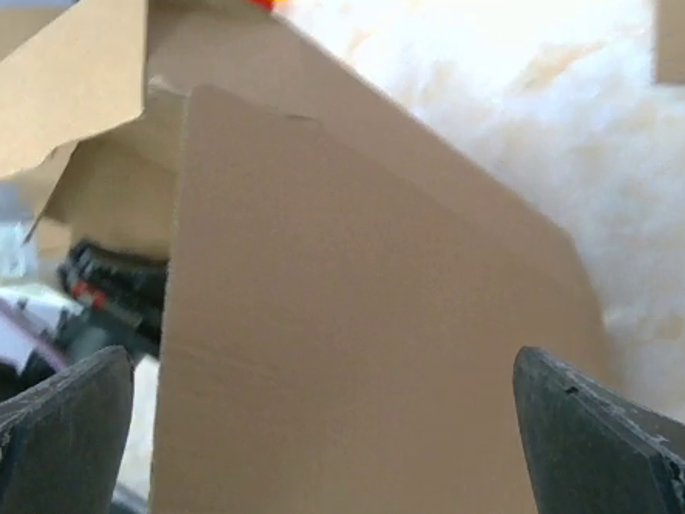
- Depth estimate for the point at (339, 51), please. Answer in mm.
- It's about 634 mm away.
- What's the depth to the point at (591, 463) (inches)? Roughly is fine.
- It's 4 in away.
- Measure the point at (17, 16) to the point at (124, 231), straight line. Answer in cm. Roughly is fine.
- Around 45 cm, point to point.
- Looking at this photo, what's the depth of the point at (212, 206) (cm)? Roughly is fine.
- Maybe 19 cm.
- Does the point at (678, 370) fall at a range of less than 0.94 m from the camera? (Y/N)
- Y.
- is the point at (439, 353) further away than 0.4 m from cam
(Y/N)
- N.
